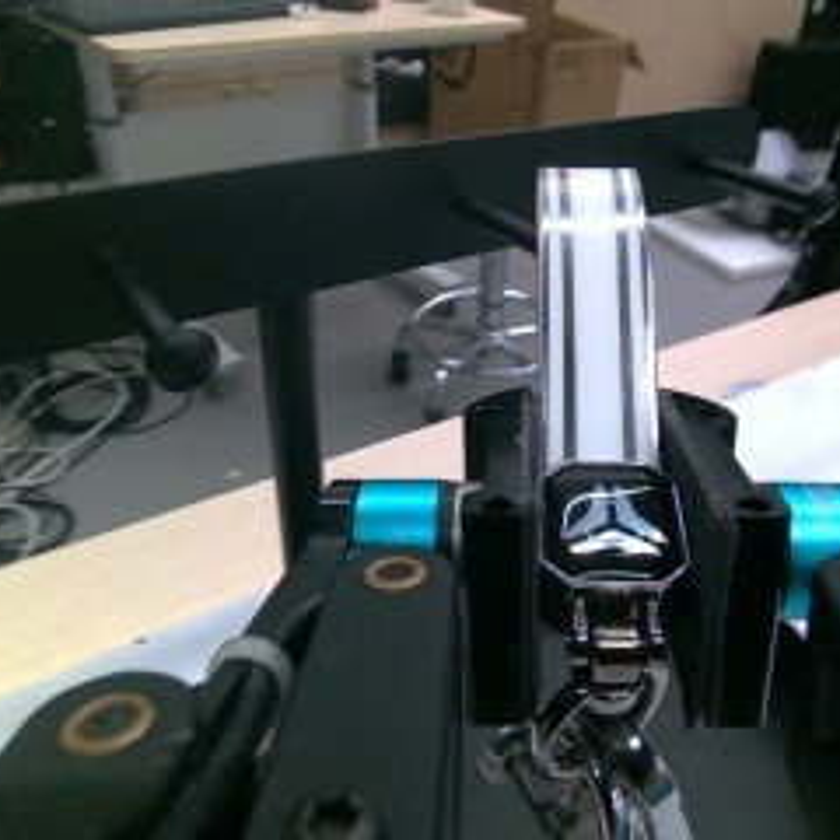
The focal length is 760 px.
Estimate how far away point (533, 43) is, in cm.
192.8
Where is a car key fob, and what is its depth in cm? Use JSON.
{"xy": [589, 369], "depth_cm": 10.1}
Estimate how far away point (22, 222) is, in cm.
11.1
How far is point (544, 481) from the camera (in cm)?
9.3
